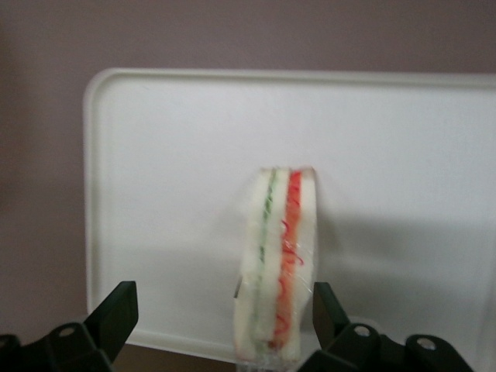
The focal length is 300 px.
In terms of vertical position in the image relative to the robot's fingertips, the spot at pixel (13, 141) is further up.
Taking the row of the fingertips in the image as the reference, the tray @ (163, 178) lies above it.
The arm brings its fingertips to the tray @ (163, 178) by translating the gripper 6.9 centimetres to the left, 4.3 centimetres up and 12.8 centimetres forward.
